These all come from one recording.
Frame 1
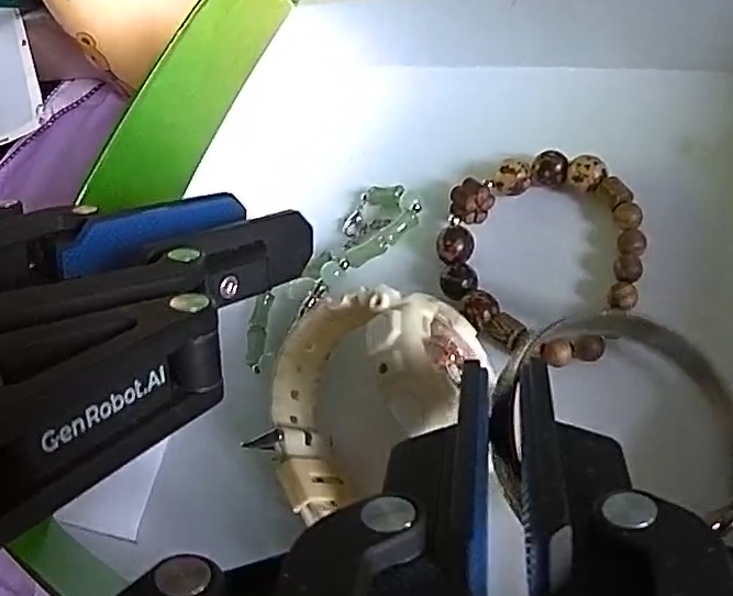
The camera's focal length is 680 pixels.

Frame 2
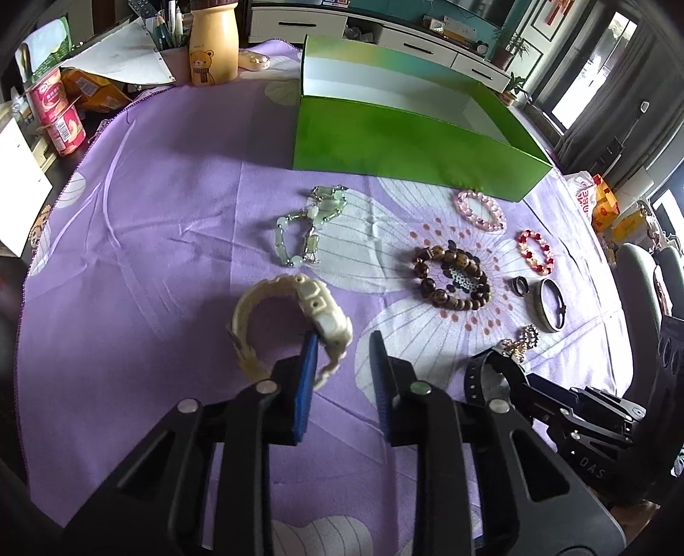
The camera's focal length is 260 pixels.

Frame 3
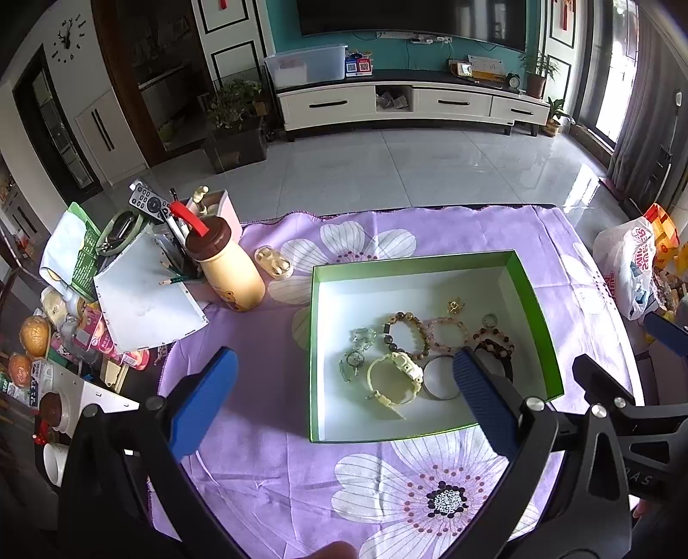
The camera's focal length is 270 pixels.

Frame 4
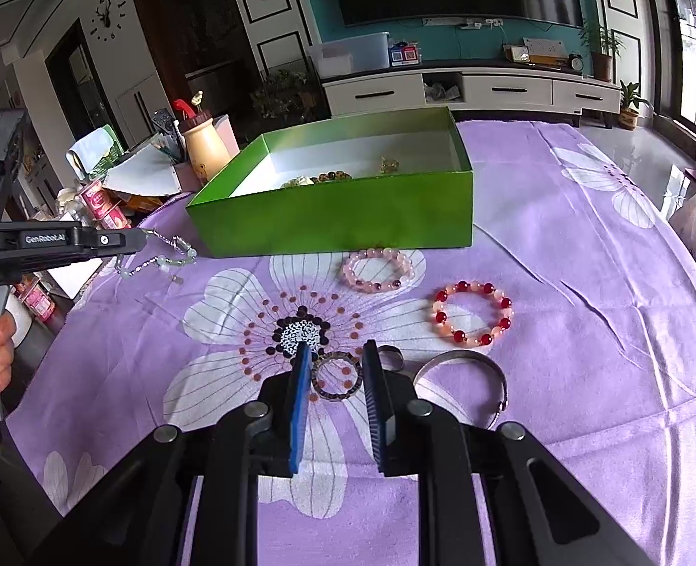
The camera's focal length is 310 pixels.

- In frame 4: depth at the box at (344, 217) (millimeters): 255
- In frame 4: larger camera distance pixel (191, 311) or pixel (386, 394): pixel (191, 311)
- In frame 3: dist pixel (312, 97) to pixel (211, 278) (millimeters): 1500
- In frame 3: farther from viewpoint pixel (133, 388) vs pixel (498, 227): pixel (498, 227)
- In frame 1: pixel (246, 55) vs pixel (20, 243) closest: pixel (20, 243)
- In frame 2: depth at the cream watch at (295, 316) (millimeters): 157
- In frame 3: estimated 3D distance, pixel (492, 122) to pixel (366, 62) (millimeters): 986
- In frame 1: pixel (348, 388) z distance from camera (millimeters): 192
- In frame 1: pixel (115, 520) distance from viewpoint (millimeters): 210
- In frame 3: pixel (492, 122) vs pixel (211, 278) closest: pixel (211, 278)
